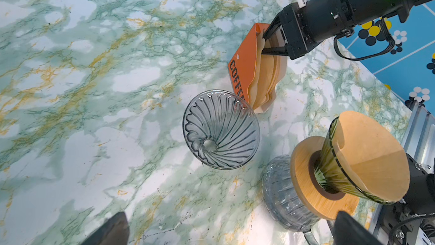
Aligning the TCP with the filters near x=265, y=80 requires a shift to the right.
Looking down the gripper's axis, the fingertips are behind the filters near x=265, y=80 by 11.2 in.
